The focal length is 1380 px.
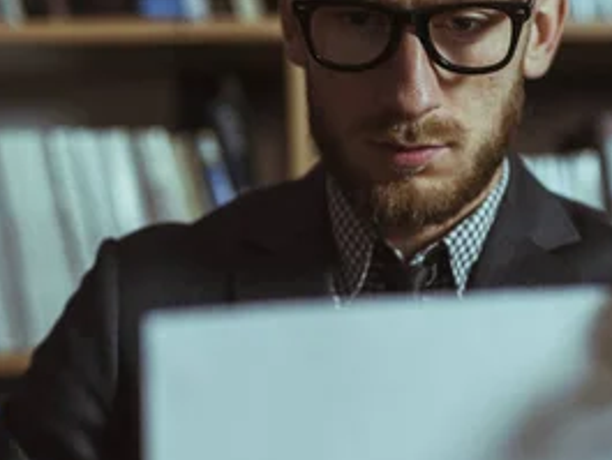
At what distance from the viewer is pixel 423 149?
3.28ft

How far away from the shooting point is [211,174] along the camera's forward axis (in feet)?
5.86

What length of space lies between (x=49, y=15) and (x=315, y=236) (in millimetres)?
764

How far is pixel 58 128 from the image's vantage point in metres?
2.03

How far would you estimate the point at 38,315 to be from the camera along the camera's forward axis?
1759 mm

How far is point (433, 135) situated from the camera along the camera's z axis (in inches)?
39.2

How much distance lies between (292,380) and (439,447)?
0.06 metres

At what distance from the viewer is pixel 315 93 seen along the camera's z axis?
3.48 feet

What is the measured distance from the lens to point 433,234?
1084 millimetres

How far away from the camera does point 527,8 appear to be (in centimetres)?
100

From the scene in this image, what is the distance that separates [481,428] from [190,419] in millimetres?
115

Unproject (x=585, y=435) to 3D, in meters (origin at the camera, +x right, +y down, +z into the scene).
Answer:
(0.11, 0.08, 0.53)

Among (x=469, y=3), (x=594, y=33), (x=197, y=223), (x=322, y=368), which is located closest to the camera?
(x=322, y=368)

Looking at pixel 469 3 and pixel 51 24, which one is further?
pixel 51 24

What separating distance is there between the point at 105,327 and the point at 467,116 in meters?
0.35

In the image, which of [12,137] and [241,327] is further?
[12,137]

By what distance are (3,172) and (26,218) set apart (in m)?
0.06

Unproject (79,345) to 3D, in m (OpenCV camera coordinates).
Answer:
(-0.18, 0.09, 1.12)

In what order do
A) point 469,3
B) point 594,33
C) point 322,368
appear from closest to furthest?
point 322,368
point 469,3
point 594,33

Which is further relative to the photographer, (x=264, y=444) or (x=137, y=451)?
(x=137, y=451)

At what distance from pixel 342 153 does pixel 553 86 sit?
1031 millimetres

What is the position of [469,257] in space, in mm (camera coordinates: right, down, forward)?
(130, 22, 1088)

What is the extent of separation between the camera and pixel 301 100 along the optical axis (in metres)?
1.73
